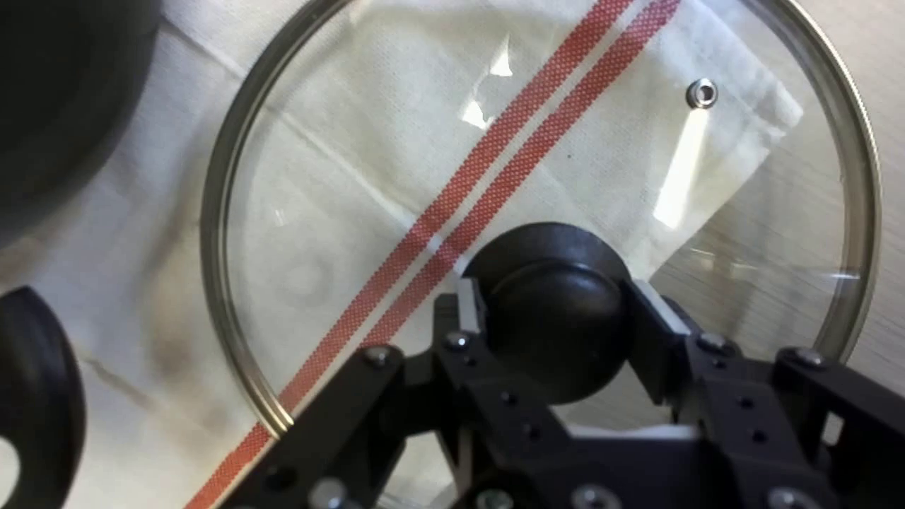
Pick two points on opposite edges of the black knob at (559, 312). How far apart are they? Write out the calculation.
True span: about 5.6 cm
Endpoints: (531, 223), (586, 396)
Span in the image = sqrt((586 - 531)^2 + (396 - 223)^2) = 182 px
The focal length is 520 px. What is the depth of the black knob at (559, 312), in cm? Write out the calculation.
Distance = focal length * true span / span in the image = 520 * 5.6 / 182 = 16.0 cm
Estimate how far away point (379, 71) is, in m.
0.202
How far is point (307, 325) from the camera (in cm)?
23.5
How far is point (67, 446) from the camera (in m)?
0.144
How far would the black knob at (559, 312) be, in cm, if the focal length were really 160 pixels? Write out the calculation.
Distance = focal length * true span / span in the image = 160 * 5.6 / 182 = 4.9 cm
